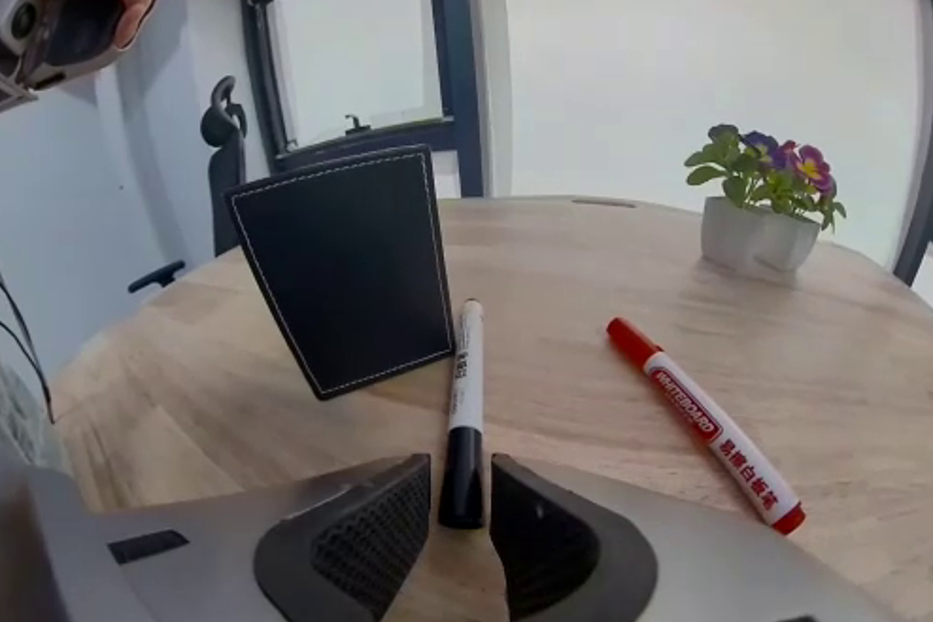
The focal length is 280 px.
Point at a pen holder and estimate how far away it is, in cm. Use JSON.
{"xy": [340, 239], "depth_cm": 11.3}
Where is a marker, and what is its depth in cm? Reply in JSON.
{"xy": [639, 352], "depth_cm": 14.5}
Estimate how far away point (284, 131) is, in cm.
98.9
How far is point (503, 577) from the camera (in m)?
0.08
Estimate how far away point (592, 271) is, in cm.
25.2
